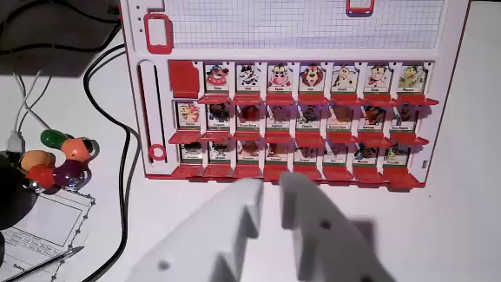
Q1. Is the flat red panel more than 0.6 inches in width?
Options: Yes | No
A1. Yes

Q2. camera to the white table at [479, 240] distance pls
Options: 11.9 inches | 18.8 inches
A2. 11.9 inches

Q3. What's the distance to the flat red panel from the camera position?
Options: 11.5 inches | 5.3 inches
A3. 11.5 inches

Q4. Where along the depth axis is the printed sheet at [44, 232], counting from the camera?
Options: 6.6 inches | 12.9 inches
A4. 12.9 inches

